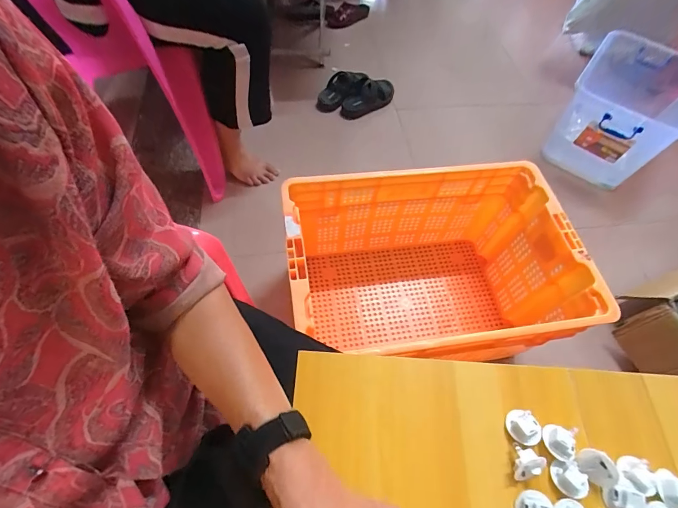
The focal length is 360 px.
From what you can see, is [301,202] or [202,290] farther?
[301,202]

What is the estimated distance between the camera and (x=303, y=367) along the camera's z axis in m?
0.382

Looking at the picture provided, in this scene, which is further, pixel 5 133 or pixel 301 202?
pixel 301 202

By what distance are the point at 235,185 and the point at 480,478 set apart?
41.66 inches

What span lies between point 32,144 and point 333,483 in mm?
282

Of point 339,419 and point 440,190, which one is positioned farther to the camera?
point 440,190

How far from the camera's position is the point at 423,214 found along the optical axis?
0.945m

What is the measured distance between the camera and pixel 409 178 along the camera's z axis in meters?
0.822

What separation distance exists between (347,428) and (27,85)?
1.147 feet

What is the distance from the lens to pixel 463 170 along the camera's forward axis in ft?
2.675

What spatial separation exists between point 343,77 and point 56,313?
1414 millimetres

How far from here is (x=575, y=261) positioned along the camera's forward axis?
718 millimetres

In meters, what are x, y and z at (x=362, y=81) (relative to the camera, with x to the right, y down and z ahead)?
(0.089, -0.657, 1.374)

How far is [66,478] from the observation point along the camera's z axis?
0.898ft

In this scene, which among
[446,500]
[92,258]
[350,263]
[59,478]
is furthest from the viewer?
[350,263]

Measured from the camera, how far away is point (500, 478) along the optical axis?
33.9 cm

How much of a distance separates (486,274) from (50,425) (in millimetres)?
981

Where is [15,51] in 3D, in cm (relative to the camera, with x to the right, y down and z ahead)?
(-14.6, -9.1, 16.3)

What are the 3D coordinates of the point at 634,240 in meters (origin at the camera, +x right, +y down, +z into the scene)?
(0.884, -0.040, 1.080)

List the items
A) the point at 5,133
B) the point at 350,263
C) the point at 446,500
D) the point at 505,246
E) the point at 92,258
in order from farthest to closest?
1. the point at 350,263
2. the point at 505,246
3. the point at 446,500
4. the point at 92,258
5. the point at 5,133

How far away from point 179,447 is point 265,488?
19.3cm

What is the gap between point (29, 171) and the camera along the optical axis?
0.175m

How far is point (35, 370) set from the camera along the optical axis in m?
0.240
